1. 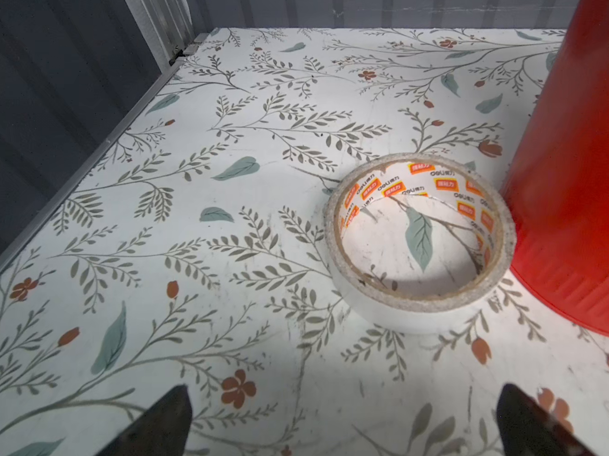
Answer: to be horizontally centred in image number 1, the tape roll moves left.
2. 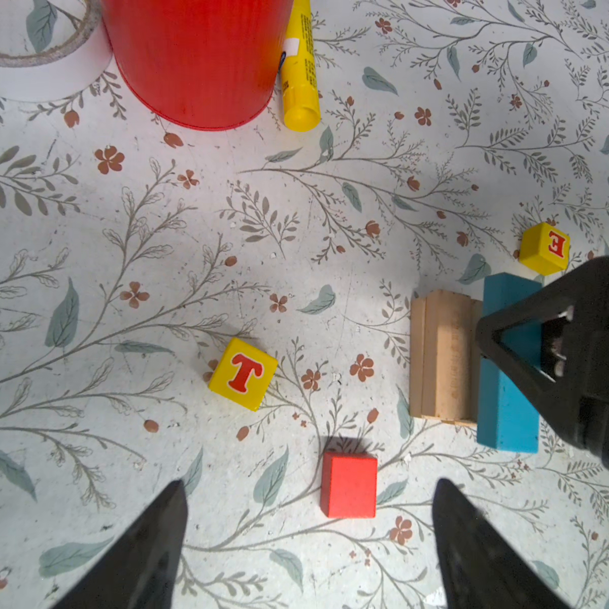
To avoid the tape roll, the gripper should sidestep right.
